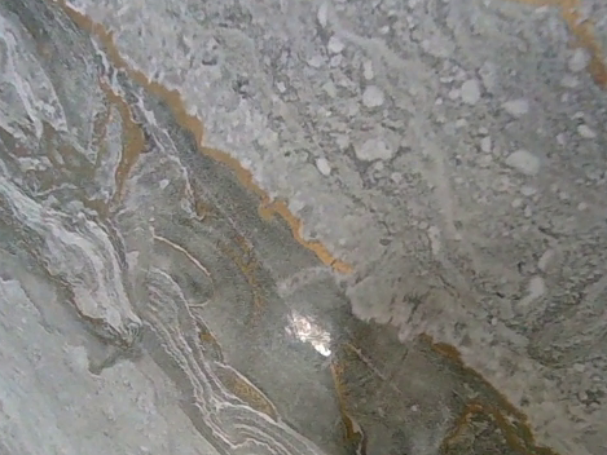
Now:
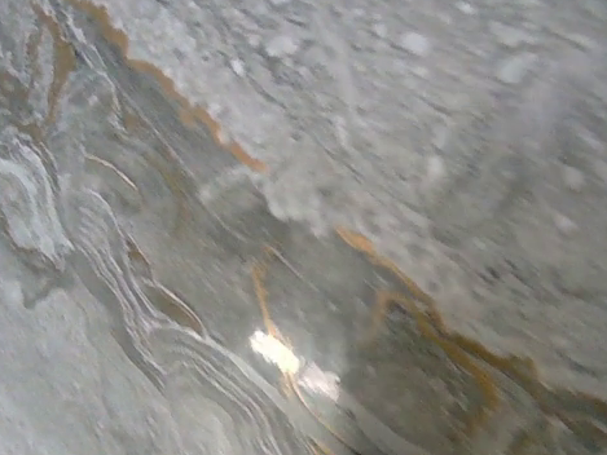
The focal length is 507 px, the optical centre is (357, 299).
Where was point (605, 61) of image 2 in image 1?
out of view
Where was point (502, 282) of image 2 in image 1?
[600, 406]
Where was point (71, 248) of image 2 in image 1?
[139, 323]
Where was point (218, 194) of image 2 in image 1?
[296, 289]
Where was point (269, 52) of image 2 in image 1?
[359, 154]
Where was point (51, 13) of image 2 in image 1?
[120, 93]
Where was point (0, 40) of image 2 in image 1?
[66, 116]
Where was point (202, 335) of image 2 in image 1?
[275, 419]
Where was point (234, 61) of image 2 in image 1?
[320, 160]
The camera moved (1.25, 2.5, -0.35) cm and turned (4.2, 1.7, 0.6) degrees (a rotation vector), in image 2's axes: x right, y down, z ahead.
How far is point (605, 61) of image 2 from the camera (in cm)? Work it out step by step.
Same point in image 1: out of view, so can't triangulate
Estimated depth ≈ 7.0 cm
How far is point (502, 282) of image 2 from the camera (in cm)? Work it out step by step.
Same point in image 1: (600, 406)
Lens distortion: small
Without the rotation = (600, 406) rotated by (-4.2, -1.7, -0.6) degrees = (587, 441)
Shift in y = 441 - 282 = 159 px
Pixels from centre = 441 - 299 = 142 px
Depth = (focal length · move down - pixels from centre · move ahead) / shift = (507 · 2.5 - 142 · (-0.35)) / 159 = (1267.5 - (-49.7)) / 159 = 1317.2 / 159 = 8.3 cm
